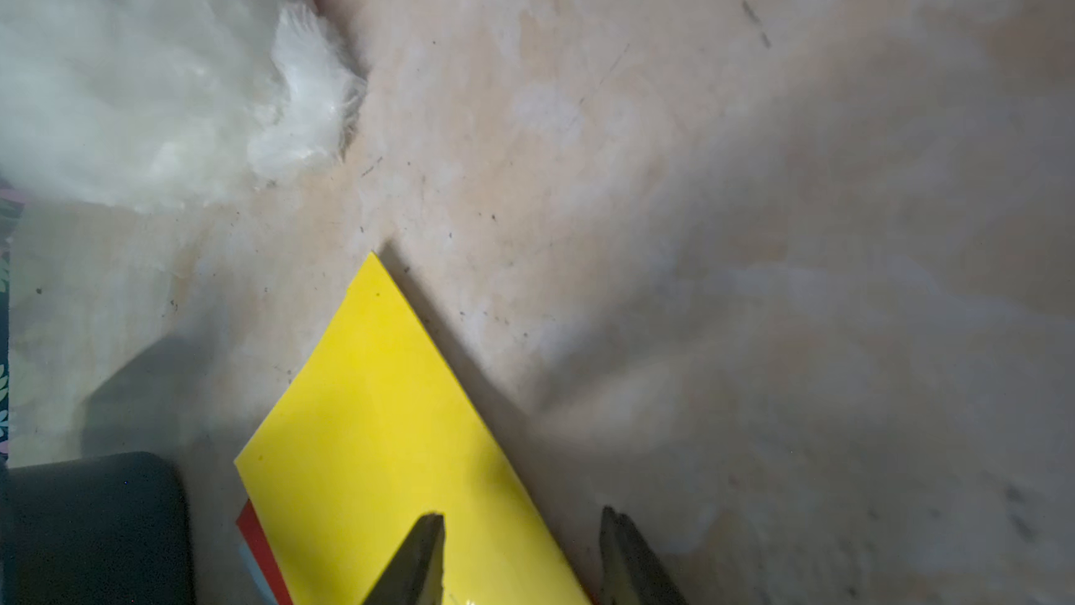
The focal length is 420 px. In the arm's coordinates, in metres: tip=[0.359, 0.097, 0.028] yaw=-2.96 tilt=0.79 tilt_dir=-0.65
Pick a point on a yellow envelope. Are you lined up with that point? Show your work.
Yellow envelope: pixel (373, 447)
Where the gripper would land if lowered straight down: (546, 513)
Error right in the image: about -0.065 m
Error up in the image: about 0.008 m
Image right, in the arm's axes = (cos(yaw), sin(yaw)) = (cos(-2.96), sin(-2.96)) = (-0.984, -0.181)
Image up, in the arm's axes = (-sin(yaw), cos(yaw)) = (0.181, -0.984)
Move = error right * image right + error up * image up = -0.065 * (-0.984, -0.181) + 0.008 * (0.181, -0.984) = (0.065, 0.004) m
Goal = tip + move = (0.359, 0.097) + (0.065, 0.004) = (0.424, 0.101) m
Length of the move = sqrt(0.065^2 + 0.004^2) = 0.065 m
Lined up (within 0.02 m)? 0.065 >= 0.02, so no
